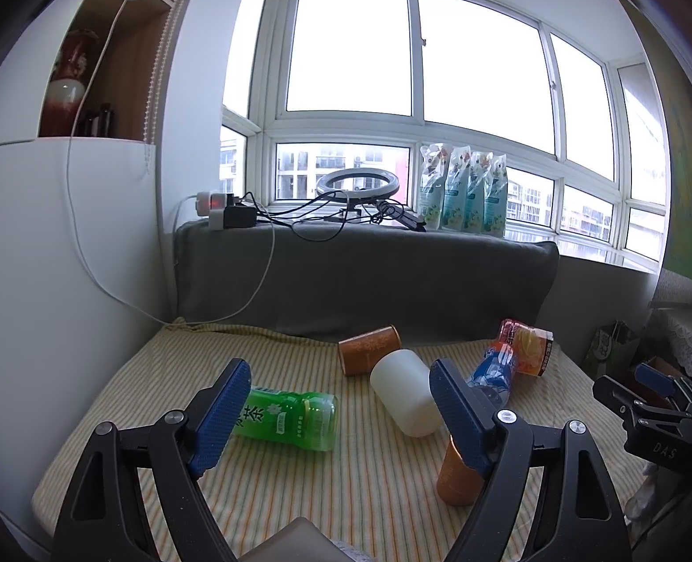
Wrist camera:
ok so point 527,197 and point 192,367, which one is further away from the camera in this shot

Point 527,197 is further.

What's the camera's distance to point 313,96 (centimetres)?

105.1 centimeters from the camera.

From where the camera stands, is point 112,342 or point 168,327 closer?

Closer: point 112,342

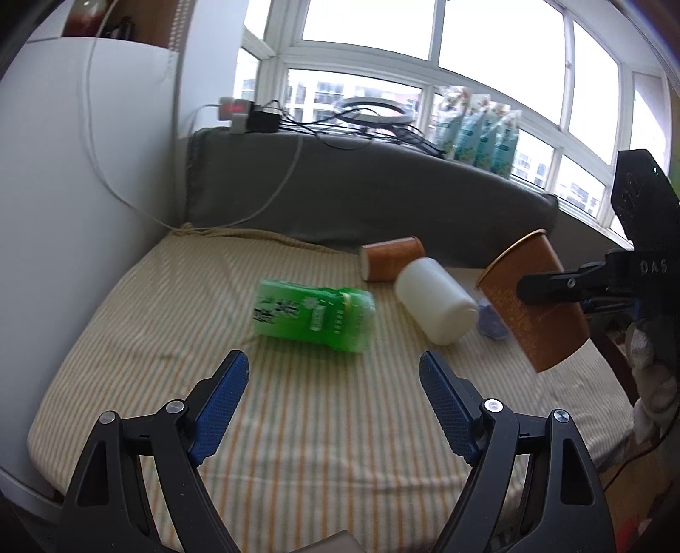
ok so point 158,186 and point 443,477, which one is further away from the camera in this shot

Point 158,186 is further.

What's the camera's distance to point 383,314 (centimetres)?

33.5 centimeters from the camera.

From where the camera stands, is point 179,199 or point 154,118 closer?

Closer: point 154,118

